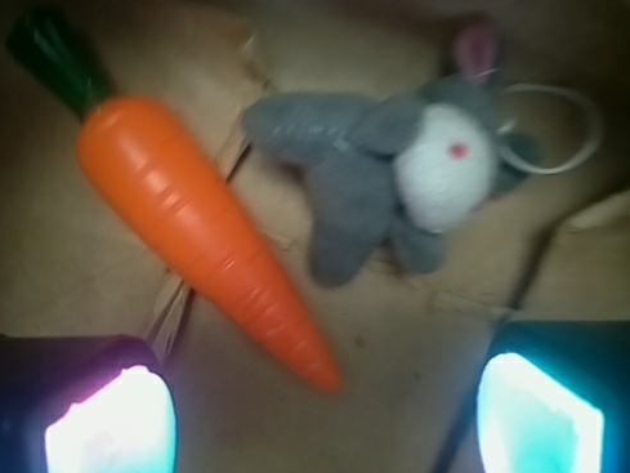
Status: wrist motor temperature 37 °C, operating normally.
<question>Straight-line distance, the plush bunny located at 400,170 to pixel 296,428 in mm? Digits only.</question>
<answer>92</answer>
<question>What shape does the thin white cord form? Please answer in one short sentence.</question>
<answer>The thin white cord forms a rounded loop.</answer>
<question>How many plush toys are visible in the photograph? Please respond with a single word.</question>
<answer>One</answer>
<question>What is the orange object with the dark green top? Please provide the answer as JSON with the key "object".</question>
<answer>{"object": "toy carrot"}</answer>
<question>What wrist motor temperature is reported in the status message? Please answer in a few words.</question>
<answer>It is 37 °C.</answer>
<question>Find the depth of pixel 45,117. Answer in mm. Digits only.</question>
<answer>121</answer>
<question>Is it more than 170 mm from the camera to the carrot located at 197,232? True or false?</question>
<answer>false</answer>
